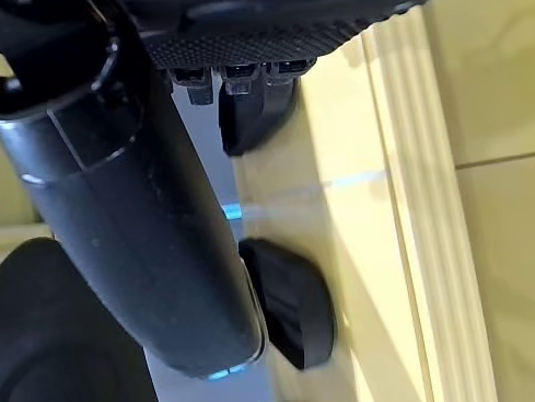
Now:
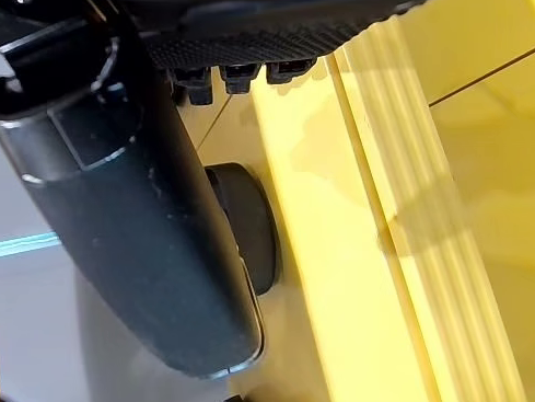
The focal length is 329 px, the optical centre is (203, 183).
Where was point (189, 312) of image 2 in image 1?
moved
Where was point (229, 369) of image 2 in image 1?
on the gripper
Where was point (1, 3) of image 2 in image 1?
on the gripper
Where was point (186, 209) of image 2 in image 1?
on the gripper
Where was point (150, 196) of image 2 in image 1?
on the gripper
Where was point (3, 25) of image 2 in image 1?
on the gripper
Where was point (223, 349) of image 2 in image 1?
on the gripper
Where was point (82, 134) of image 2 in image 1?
on the gripper
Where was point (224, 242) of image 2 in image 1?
on the gripper
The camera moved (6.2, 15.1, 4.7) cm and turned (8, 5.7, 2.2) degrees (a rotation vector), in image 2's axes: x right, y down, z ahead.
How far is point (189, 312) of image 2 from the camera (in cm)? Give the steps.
Match in image 1: it moved, so can't triangulate
Depth by eye: about 7.0 cm
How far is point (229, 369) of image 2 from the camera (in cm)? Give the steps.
Match in image 1: it moves with the camera, so can't triangulate
Depth by eye: about 8.0 cm
